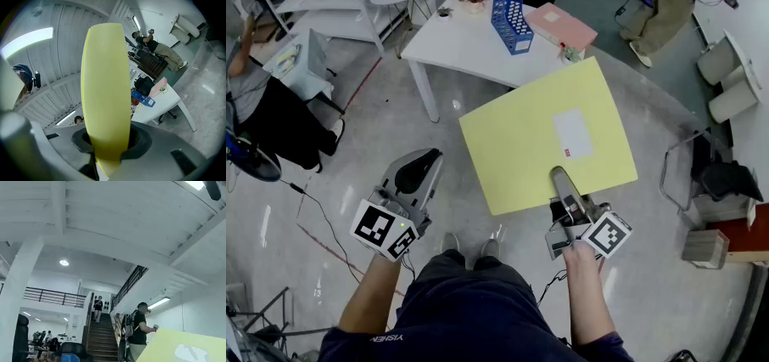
[INFO] more distant: the surface at (45, 256) or the folder at (185, 356): the surface at (45, 256)
[INFO] the surface at (198, 360) observed depth: 0.19 m
[INFO] the surface at (143, 250) depth value: 2.20 m
[INFO] the surface at (35, 320) camera distance: 6.10 m
